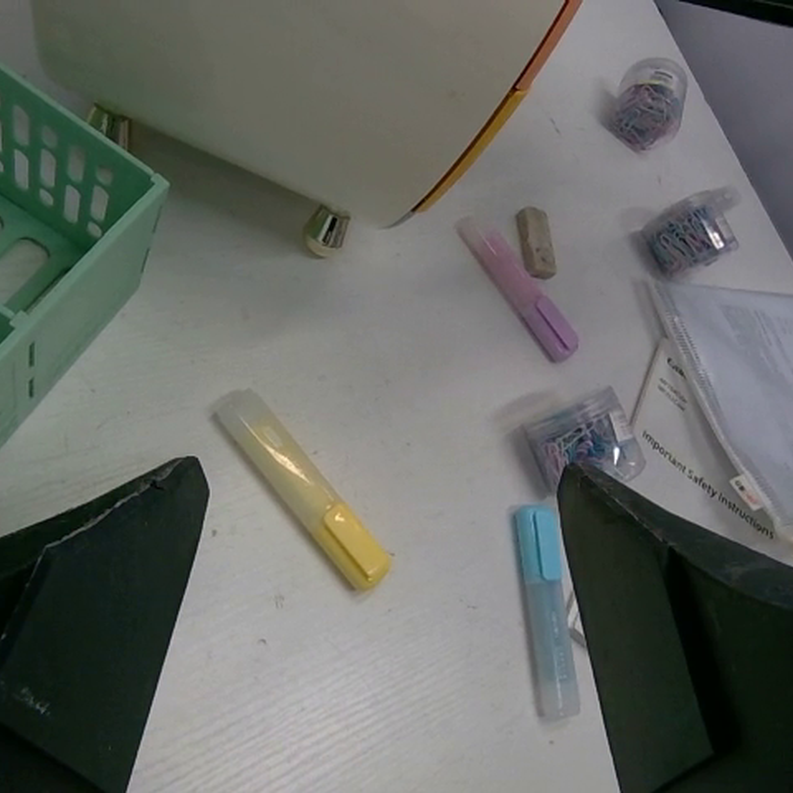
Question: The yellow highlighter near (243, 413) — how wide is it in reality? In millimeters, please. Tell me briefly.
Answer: I'd put it at 22mm.

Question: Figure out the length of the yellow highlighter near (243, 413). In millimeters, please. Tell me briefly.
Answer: Maybe 119mm.

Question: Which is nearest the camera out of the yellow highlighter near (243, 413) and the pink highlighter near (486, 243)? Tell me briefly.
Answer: That would be the yellow highlighter.

